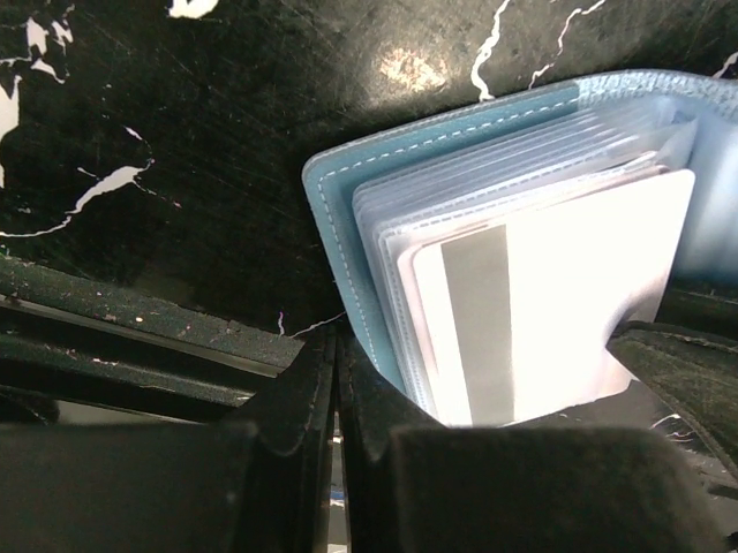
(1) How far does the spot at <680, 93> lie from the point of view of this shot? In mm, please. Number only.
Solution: 99
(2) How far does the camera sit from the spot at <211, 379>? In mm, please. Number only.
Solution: 167
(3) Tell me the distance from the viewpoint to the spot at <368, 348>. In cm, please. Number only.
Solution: 13.8
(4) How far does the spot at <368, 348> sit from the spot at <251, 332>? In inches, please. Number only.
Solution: 2.0
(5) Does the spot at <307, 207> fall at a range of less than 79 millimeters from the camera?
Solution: No.
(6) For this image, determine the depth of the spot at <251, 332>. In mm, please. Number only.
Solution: 168
